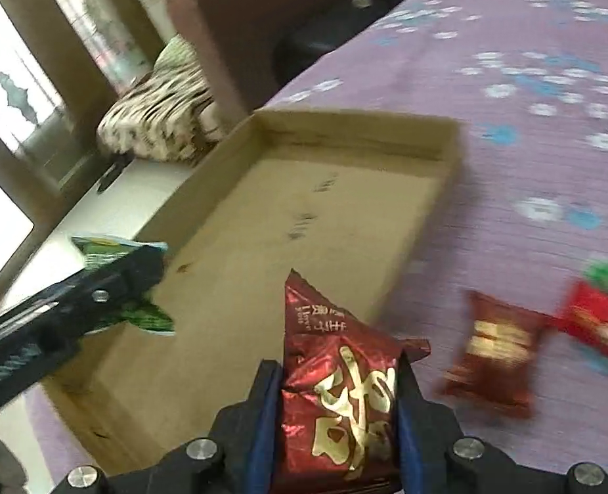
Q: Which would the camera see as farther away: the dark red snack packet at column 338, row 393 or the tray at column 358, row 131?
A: the tray
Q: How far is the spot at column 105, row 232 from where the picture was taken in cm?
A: Approximately 219.1 cm.
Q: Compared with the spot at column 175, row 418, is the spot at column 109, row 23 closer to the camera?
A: no
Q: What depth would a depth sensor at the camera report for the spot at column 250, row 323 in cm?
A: It's 25.0 cm away.
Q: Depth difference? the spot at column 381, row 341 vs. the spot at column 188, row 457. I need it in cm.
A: About 3.6 cm further away.
